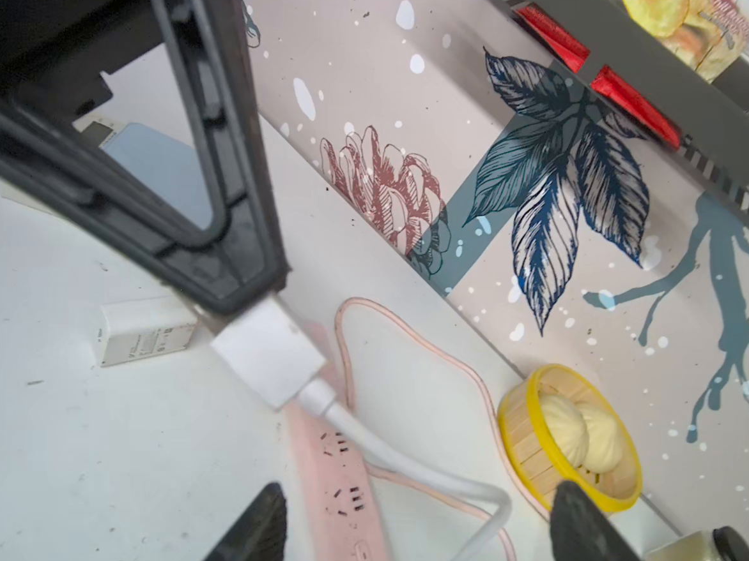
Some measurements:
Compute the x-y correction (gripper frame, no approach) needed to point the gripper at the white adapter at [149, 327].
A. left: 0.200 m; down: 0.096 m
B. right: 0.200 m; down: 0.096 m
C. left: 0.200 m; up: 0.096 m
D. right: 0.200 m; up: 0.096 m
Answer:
A
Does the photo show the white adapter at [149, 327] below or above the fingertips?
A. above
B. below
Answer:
A
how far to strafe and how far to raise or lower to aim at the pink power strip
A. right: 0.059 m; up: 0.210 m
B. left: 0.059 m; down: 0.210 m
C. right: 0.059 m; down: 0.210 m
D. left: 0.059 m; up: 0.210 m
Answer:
B
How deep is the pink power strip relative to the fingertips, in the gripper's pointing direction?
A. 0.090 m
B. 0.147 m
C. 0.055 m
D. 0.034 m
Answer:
B
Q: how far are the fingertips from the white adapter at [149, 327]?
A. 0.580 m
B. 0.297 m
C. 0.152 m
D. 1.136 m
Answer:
B
